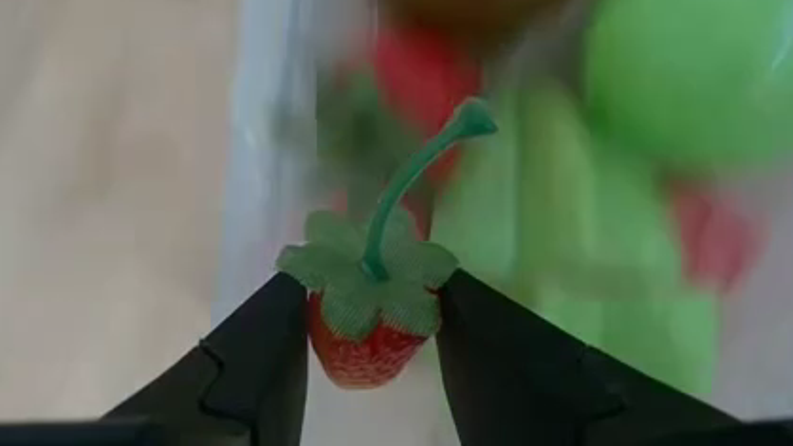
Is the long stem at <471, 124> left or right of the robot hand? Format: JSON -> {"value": "right"}
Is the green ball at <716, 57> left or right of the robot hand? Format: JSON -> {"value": "right"}
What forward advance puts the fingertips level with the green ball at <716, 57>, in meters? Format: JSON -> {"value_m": 0.012}
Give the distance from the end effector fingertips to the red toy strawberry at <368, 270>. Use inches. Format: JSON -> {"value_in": 0.5}
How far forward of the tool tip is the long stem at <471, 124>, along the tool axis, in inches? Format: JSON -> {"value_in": 0.8}
